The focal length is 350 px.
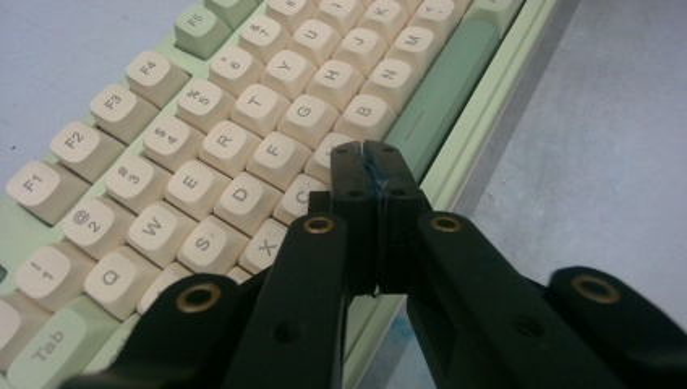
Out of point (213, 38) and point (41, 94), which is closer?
point (213, 38)

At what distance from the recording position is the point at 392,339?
0.387ft

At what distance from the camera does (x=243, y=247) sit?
0.367 feet

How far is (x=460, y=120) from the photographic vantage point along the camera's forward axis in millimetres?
126

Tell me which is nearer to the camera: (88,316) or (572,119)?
(88,316)

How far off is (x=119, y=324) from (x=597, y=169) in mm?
175

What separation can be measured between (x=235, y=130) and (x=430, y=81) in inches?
2.84

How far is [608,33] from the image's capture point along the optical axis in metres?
0.161

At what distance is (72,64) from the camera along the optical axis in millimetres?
205

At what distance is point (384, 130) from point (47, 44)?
9.02 inches

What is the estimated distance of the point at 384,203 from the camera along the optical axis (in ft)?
0.268

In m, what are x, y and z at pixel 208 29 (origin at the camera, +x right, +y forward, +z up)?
(-0.056, 0.143, 0.068)

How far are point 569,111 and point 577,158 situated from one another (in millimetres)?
23

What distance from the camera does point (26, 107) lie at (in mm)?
194

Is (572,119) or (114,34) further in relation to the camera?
(114,34)

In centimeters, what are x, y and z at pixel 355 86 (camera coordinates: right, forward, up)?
(0.4, 13.3, 4.1)

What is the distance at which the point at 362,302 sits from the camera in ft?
0.341
